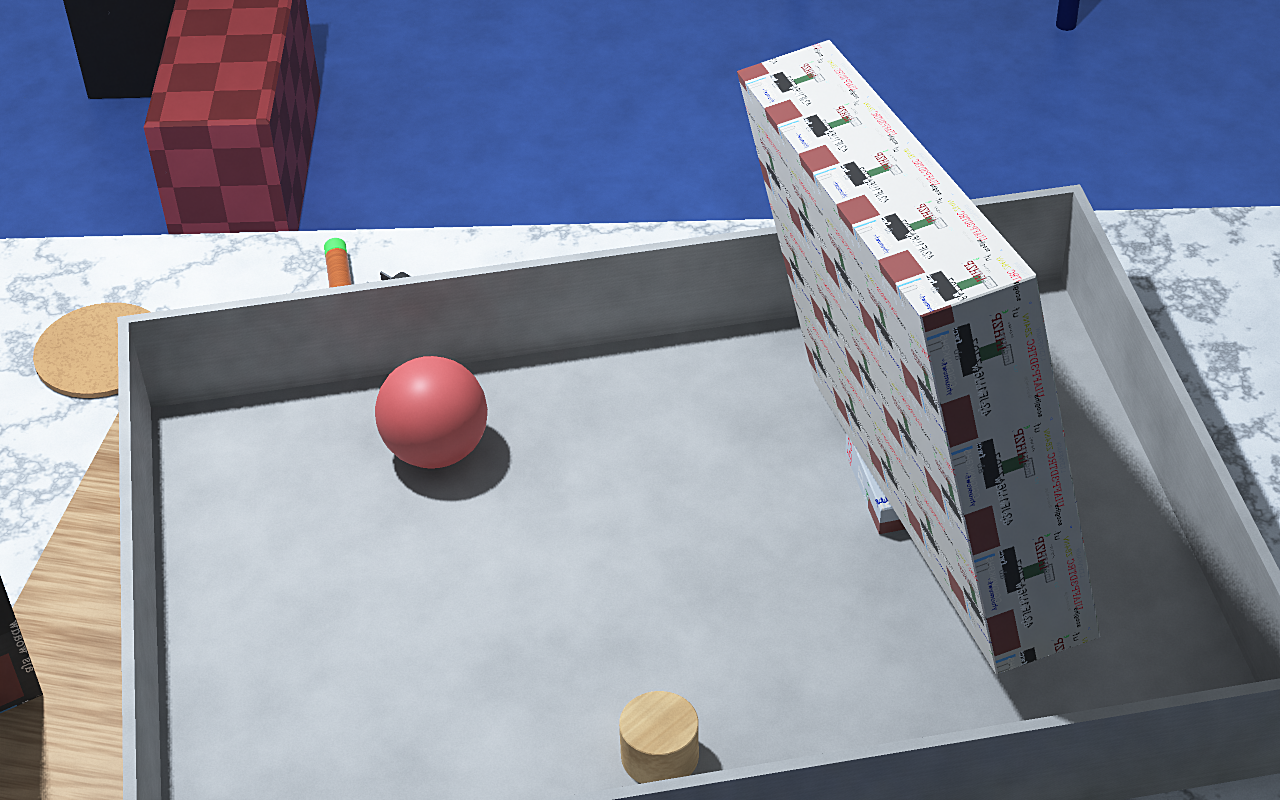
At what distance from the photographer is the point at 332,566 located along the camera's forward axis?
1.248m

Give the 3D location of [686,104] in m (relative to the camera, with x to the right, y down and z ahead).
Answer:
(0.062, -0.394, 2.884)

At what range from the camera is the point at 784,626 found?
1208mm

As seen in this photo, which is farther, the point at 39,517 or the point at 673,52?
the point at 673,52

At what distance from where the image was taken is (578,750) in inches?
45.33

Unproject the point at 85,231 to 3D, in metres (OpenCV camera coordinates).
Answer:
(-0.699, -0.213, 2.730)

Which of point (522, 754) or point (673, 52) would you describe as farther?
point (673, 52)

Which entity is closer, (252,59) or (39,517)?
(39,517)

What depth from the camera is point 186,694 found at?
1.185 metres

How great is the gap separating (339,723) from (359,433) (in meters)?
0.220

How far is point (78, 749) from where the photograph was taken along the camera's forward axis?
1.164 metres

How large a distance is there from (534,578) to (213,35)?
5.211 feet

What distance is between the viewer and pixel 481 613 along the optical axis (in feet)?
4.003

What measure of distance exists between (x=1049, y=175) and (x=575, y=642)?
1.704m

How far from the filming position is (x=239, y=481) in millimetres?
1298

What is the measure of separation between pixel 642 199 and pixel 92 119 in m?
0.760

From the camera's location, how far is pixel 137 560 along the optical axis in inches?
46.42
